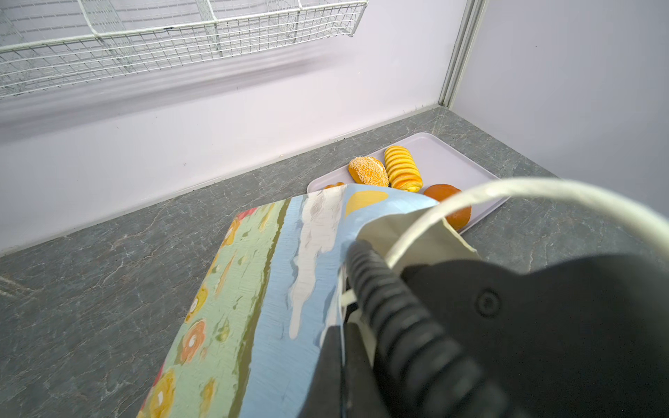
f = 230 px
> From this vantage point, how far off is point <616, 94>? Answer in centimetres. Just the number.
45.7
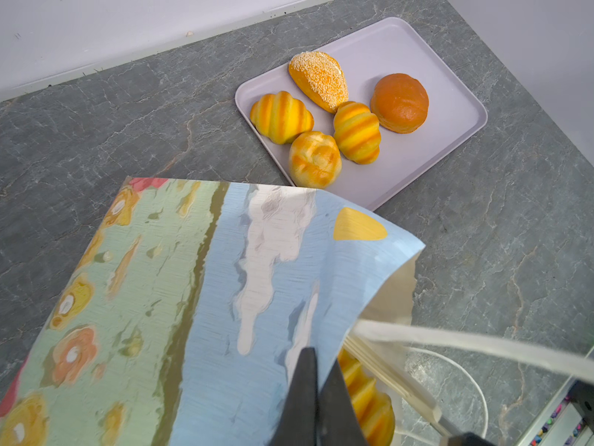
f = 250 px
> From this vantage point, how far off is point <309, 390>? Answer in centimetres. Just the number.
7.2
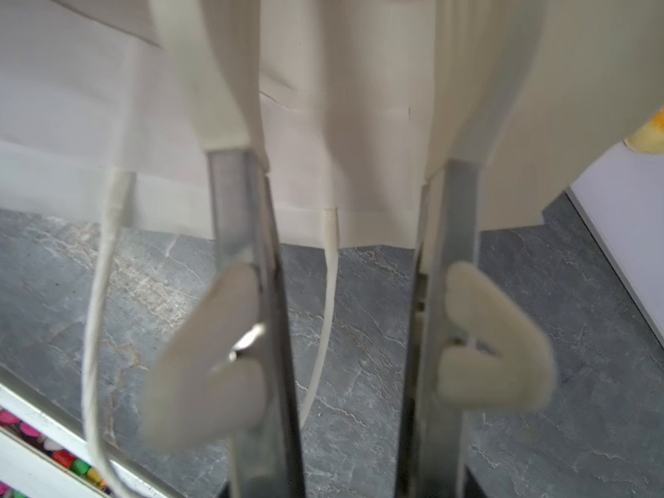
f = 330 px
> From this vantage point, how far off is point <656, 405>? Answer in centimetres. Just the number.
30.3
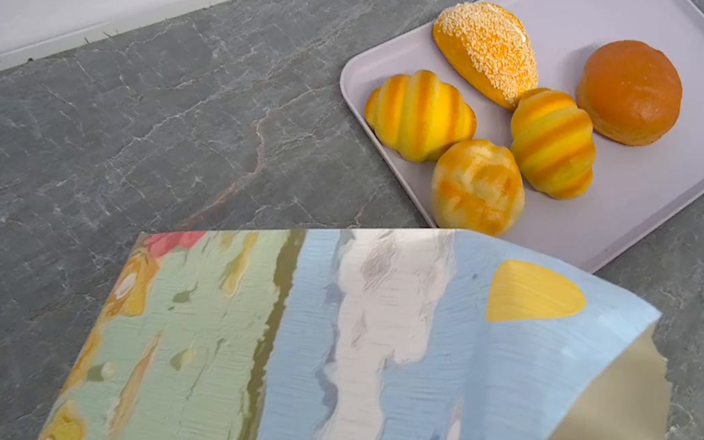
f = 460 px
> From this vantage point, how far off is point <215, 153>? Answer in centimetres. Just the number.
42.4
